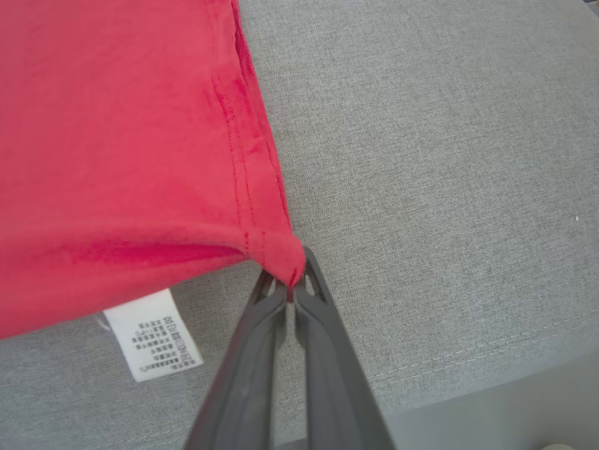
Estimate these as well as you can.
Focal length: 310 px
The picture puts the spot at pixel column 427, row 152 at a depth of 6.8in.
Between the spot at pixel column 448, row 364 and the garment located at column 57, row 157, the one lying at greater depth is the garment located at column 57, row 157.
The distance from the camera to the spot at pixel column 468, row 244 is 6.3in.
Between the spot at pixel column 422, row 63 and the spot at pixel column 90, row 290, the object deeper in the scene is the spot at pixel column 422, row 63.
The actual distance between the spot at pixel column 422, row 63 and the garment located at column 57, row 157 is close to 8.7in.
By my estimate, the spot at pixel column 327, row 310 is 3.0in from the camera.
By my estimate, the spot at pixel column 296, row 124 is 6.9in from the camera.
